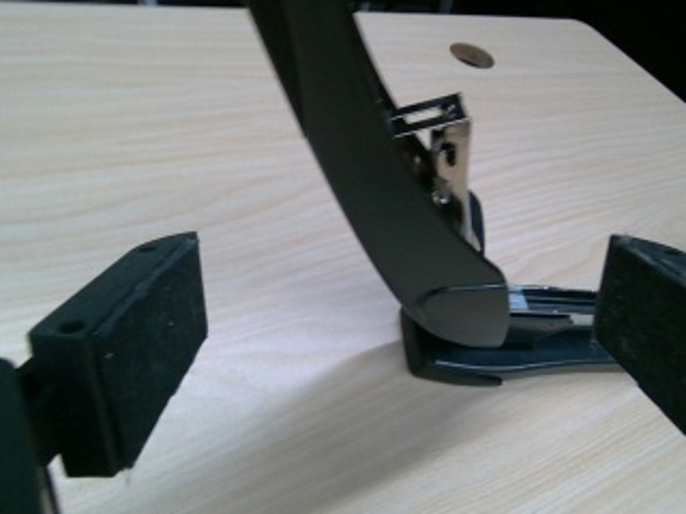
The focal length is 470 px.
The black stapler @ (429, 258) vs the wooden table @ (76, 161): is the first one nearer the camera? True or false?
true
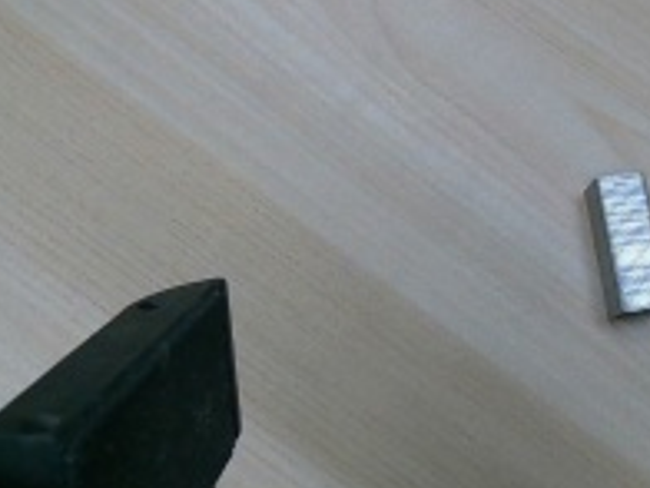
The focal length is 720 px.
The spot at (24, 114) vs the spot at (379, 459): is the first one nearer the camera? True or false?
false
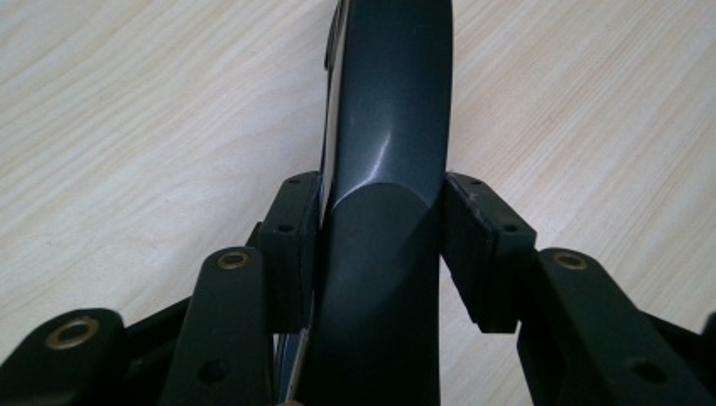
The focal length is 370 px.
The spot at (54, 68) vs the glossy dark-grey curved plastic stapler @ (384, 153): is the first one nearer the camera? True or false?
false
